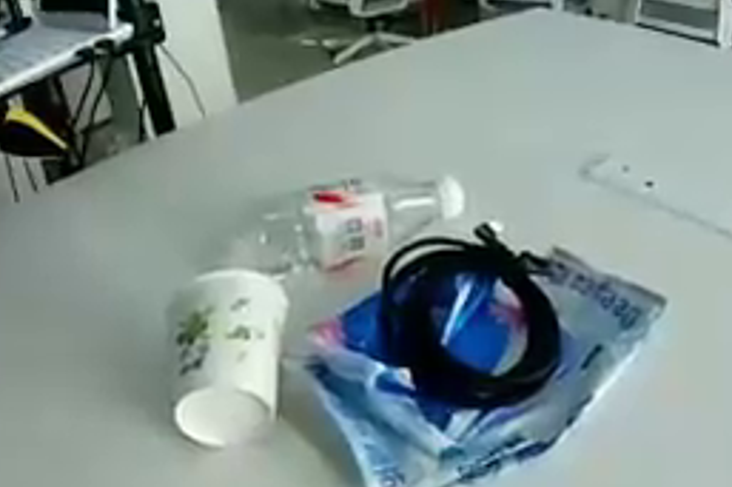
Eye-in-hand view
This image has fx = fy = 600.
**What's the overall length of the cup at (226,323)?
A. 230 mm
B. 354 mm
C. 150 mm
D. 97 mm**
D

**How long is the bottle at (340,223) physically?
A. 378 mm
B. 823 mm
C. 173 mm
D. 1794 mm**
C

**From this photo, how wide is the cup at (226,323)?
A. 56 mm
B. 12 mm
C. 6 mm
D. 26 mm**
A

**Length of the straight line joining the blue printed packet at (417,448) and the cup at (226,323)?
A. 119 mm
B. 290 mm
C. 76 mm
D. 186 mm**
A

